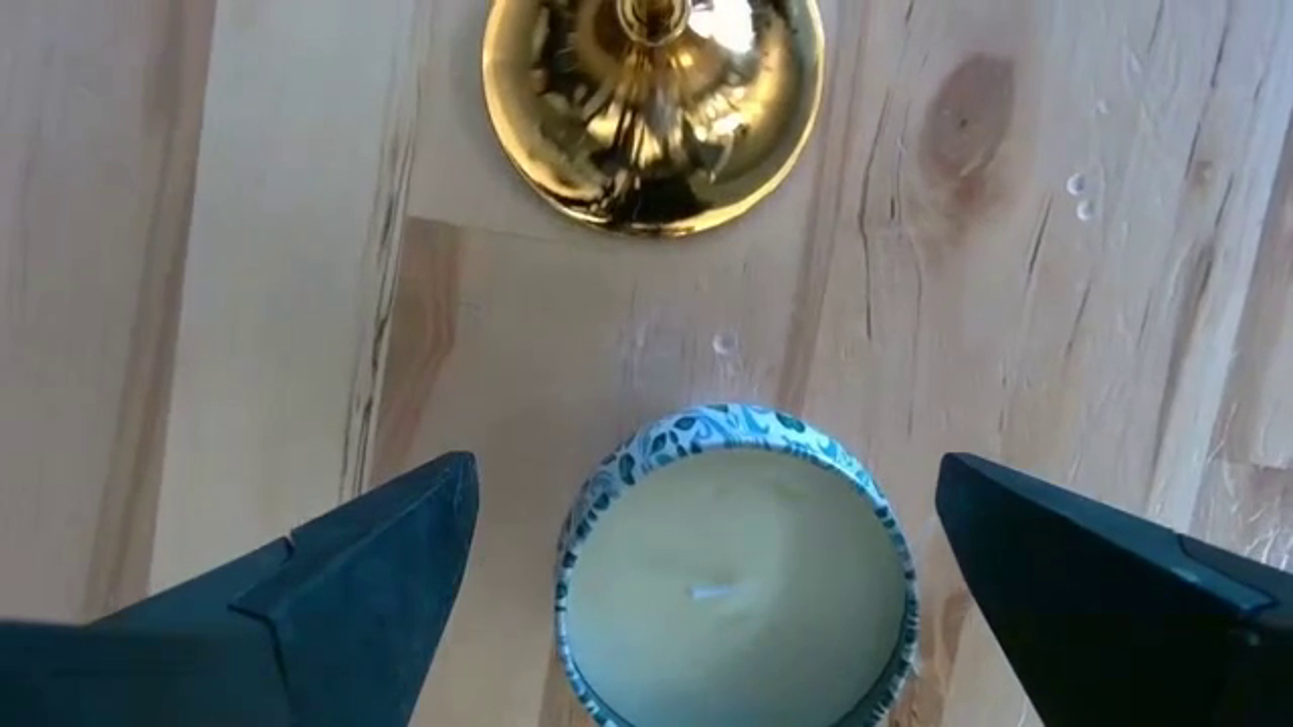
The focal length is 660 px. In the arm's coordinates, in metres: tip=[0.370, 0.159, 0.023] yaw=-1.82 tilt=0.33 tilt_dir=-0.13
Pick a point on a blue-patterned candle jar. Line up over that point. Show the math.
Blue-patterned candle jar: pixel (732, 562)
Spot straight below the gripper: (722, 475)
Gap right in the image ≈ 0.002 m
Gap up in the image ≈ -0.016 m
Image right, in the arm's axes = (cos(yaw), sin(yaw)) = (cos(-1.82), sin(-1.82)) = (-0.247, -0.969)
Image up, in the arm's axes = (-sin(yaw), cos(yaw)) = (0.969, -0.247)
Move = gap right · image right + gap up · image up = 0.002 · (-0.247, -0.969) + (-0.016) · (0.969, -0.247) = (-0.016, 0.002) m
New position = tip + move = (0.370, 0.159) + (-0.016, 0.002) = (0.354, 0.161) m
Distance to move = √((-0.016)² + 0.002²) = 0.016 m
Lined up already (within 0.02 m)? 0.016 < 0.02, so yes
